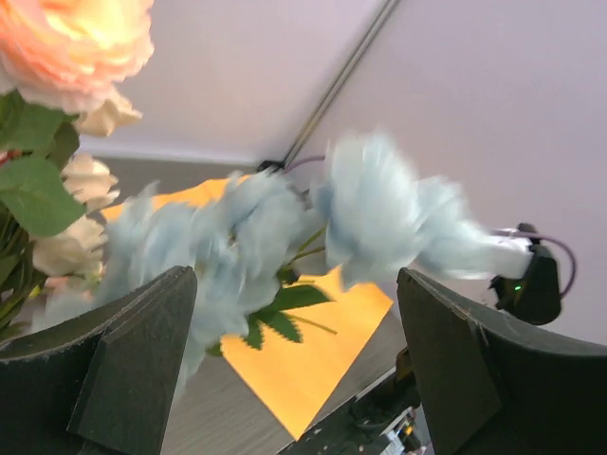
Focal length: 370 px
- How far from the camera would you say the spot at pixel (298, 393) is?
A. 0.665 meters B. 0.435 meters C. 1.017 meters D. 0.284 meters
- A
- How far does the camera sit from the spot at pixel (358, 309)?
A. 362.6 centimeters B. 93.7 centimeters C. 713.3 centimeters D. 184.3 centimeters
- B
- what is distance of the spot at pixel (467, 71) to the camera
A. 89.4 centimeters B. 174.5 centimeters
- A
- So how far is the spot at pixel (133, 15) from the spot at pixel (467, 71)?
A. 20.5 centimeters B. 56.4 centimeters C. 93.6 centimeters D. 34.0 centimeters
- C
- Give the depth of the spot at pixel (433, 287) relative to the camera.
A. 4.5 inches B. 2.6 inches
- A
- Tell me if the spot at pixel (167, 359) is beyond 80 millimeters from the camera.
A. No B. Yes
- B
